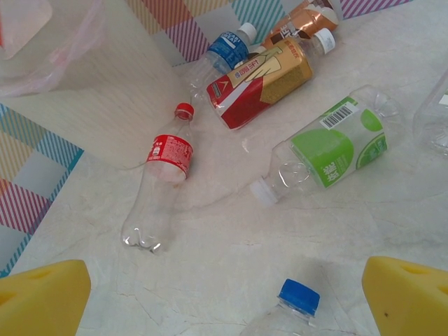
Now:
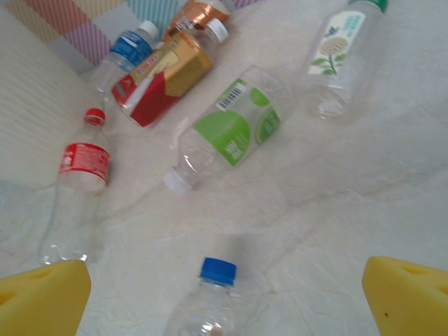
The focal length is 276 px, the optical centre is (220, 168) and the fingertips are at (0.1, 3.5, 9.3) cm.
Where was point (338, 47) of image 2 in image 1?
out of view
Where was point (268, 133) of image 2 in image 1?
[370, 159]
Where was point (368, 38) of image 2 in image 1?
out of view
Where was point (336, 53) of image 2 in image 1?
out of view
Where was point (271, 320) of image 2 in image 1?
out of view
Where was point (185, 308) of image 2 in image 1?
[257, 324]
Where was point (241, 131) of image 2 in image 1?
[344, 154]
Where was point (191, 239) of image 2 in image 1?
[267, 253]
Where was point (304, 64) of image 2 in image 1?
[433, 92]
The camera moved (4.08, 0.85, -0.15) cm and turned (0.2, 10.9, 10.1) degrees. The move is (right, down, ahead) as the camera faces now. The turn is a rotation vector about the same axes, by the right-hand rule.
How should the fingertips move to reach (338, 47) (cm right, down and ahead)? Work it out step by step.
In image 1: out of view, so can't triangulate
Estimated depth ≈ 24.8 cm
Right of the camera ≈ 10.7 cm
Down from the camera ≈ -11.0 cm
From the fingertips = (right, down, depth) - fingertips = (10.7, -11.0, 24.8) - (0.1, 3.5, 9.3) = (10.6, -14.5, 15.5) cm
If I closed now, would that point be between the fingertips? no
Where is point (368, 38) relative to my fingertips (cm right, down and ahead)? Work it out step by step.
In image 1: out of view, so can't triangulate
Estimated depth ≈ 25.3 cm
Right of the camera ≈ 13.7 cm
Down from the camera ≈ -12.1 cm
From the fingertips = (right, down, depth) - fingertips = (13.7, -12.1, 25.3) - (0.1, 3.5, 9.3) = (13.6, -15.6, 16.0) cm
If I closed now, would that point be between the fingertips? no
